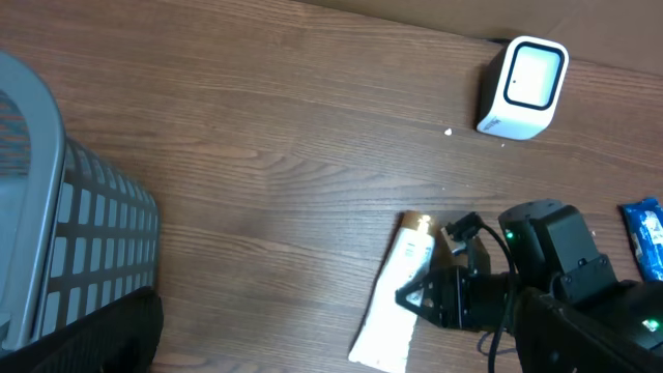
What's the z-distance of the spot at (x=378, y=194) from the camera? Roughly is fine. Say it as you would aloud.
Forty-nine centimetres.

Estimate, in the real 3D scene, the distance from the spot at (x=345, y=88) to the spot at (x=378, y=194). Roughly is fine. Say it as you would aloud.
Seventeen centimetres.

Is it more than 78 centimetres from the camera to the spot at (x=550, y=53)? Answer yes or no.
No.

